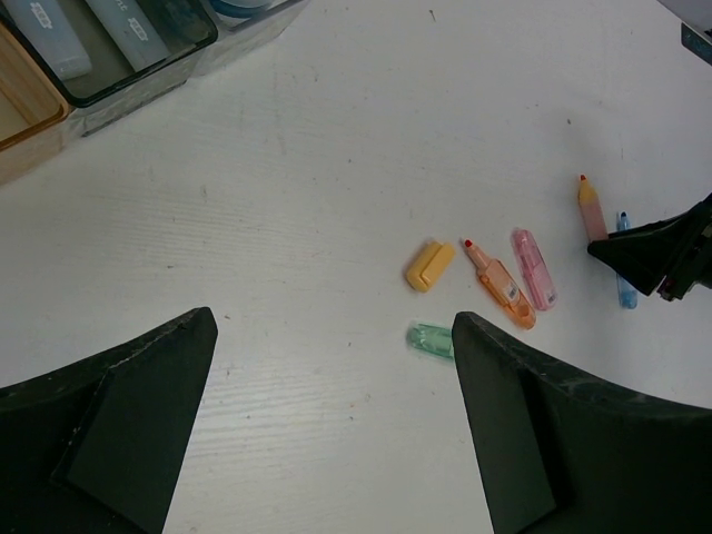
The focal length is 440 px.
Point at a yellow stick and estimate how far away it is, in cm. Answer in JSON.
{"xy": [428, 266], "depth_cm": 34.8}
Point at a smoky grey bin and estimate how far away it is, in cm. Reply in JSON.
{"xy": [120, 48], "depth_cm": 24.0}
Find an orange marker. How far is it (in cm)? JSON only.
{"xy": [500, 287], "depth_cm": 39.5}
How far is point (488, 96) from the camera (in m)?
0.413
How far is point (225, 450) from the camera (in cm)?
27.8
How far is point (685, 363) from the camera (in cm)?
60.7
